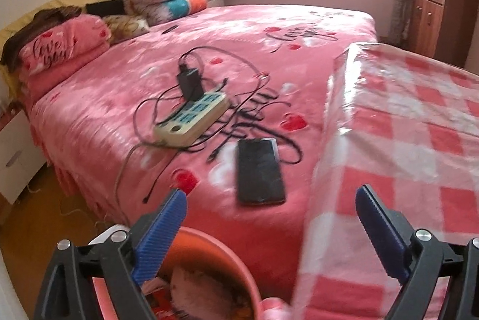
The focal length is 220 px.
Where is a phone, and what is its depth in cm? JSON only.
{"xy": [260, 185], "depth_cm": 30.8}
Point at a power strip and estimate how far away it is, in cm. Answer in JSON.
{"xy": [179, 130], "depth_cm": 38.1}
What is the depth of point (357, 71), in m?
0.36
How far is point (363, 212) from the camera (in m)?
0.10
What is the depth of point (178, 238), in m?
0.23
